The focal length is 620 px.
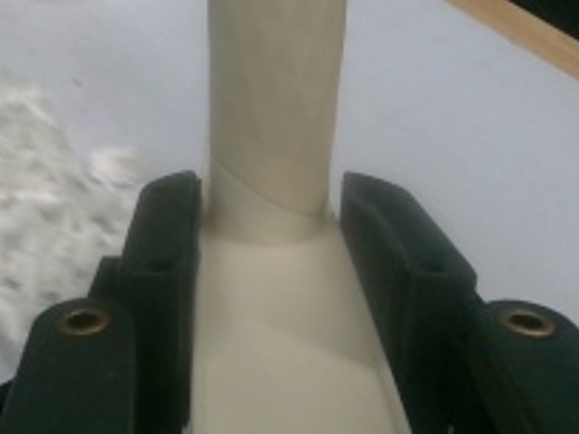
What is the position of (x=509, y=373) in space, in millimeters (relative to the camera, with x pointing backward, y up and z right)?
(-67, -16, 22)

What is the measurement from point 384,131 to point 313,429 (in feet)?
0.859

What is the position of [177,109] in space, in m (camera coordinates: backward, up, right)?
(-0.297, 0.053, -0.055)

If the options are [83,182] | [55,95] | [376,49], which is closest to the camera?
[83,182]

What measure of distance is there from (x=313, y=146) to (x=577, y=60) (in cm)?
42.5

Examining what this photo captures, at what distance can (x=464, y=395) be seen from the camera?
0.078 m

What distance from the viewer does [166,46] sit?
32.7 centimetres

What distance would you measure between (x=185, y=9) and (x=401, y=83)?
0.435 feet

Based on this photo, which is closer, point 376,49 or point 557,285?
point 557,285

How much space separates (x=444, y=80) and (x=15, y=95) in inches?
9.40

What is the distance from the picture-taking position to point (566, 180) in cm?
33.7

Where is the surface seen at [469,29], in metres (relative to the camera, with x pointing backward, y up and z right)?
(-0.421, 0.124, 0.118)

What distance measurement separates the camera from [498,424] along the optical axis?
0.066 meters

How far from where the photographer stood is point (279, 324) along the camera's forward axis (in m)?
0.087

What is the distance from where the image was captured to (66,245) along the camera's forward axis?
226 millimetres

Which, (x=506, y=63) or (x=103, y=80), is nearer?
(x=103, y=80)

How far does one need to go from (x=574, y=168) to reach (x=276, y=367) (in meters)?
0.307

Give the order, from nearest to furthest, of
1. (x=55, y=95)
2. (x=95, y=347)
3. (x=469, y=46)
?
(x=95, y=347)
(x=55, y=95)
(x=469, y=46)

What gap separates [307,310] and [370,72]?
290 millimetres

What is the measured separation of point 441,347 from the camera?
8.1 centimetres

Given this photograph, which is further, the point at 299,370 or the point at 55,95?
the point at 55,95

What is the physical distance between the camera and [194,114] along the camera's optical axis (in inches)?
11.67

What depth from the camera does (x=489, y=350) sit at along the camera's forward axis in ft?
0.231
